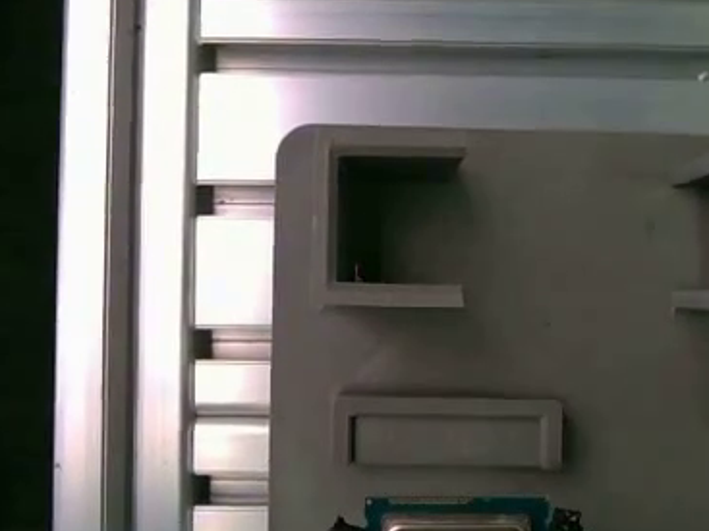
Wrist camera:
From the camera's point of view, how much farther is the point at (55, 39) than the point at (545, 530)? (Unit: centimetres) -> roughly 94.3cm
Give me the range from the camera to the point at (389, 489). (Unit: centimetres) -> roughly 20.2cm
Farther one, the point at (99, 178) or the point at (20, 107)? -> the point at (20, 107)
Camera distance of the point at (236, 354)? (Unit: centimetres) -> roughly 21.6cm
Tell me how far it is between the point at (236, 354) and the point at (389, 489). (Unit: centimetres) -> roughly 5.6cm
